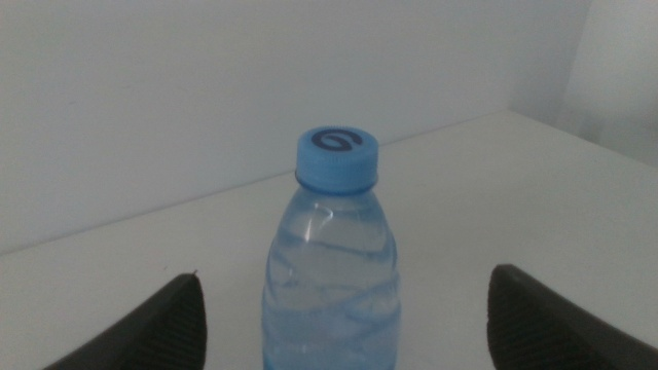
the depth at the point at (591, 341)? 0.080 m.
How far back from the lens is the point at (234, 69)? 0.409 m.
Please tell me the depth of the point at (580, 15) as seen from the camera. 0.667 m.
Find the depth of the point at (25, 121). 0.336 m.
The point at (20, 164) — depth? 0.347 m.
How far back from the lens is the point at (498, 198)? 0.471 m.
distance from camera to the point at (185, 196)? 0.441 m.
